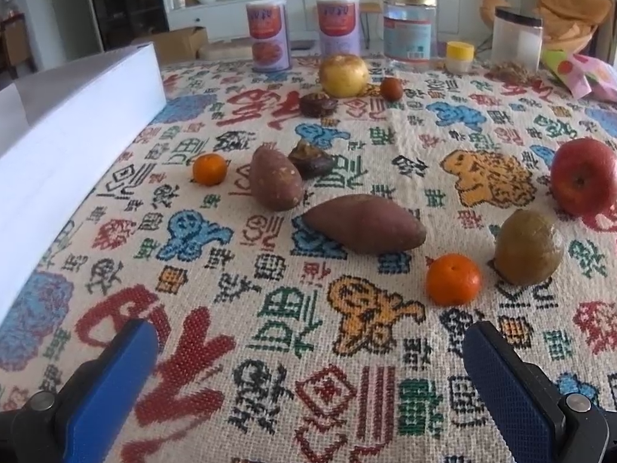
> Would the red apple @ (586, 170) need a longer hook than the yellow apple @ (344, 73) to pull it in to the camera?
no
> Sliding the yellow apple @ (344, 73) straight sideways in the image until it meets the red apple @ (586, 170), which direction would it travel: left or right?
right
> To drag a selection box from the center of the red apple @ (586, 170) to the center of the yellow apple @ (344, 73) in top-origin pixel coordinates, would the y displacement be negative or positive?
negative
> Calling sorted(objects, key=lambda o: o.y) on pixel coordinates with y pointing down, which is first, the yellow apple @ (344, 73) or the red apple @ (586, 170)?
the yellow apple
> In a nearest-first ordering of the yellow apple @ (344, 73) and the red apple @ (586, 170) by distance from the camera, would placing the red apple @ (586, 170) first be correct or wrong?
correct
